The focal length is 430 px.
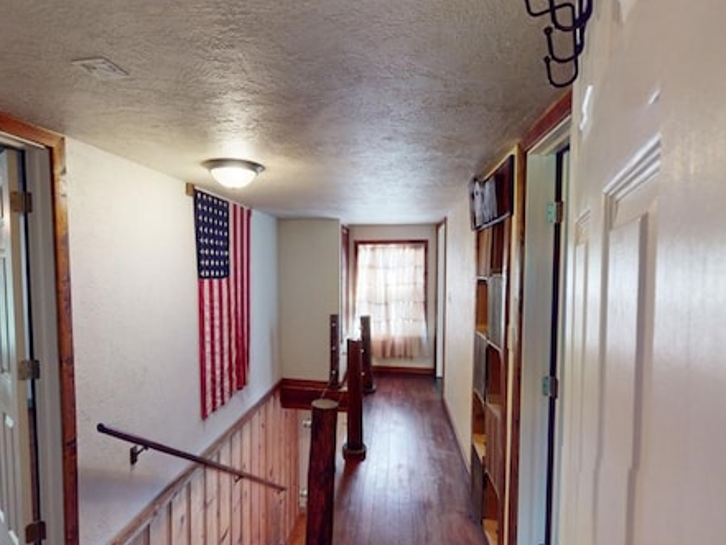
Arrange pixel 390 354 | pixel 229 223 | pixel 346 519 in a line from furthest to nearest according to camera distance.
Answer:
pixel 390 354, pixel 229 223, pixel 346 519

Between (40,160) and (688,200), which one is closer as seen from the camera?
(688,200)

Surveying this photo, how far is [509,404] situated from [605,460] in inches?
65.4

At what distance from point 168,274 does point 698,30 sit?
9.77 feet

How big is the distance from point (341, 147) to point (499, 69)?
0.90 m

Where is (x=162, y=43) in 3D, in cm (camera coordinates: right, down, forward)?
(-52, -59, 108)

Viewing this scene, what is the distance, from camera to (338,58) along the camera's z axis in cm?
118

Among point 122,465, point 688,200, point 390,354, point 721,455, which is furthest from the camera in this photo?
point 390,354

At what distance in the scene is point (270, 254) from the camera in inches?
199

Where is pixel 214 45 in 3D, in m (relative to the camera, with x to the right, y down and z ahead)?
(-0.39, -0.59, 1.10)

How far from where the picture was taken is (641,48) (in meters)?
0.40

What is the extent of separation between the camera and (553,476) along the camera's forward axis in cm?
191

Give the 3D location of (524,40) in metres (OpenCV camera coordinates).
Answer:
(0.40, -0.59, 1.12)

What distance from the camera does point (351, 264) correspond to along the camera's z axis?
6.32 metres

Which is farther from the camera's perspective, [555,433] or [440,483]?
[440,483]

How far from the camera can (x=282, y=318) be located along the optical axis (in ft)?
17.6

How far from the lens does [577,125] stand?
737 millimetres

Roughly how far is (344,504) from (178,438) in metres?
1.23

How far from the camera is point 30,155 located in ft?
5.86

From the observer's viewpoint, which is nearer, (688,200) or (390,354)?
(688,200)

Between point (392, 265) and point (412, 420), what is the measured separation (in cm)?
252

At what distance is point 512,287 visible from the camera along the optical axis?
207cm

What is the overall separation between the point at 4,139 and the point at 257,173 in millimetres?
1219
